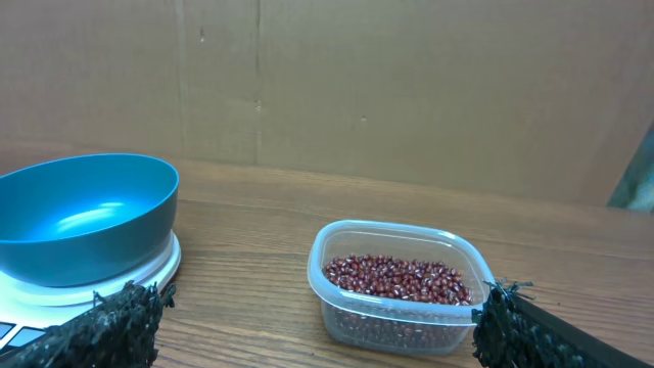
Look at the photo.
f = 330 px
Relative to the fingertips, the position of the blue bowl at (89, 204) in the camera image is higher.
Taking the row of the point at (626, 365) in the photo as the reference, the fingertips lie above it.
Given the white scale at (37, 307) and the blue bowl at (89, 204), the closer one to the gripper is the white scale.
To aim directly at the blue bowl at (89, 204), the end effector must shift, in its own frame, down.
